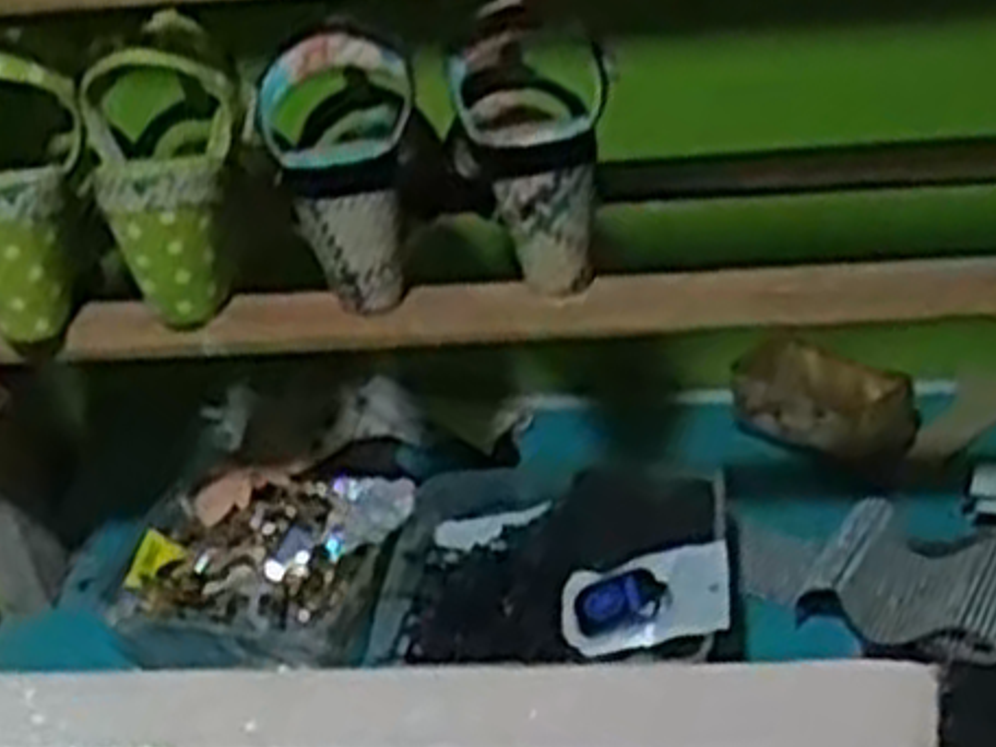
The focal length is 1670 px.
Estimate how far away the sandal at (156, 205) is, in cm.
87.8
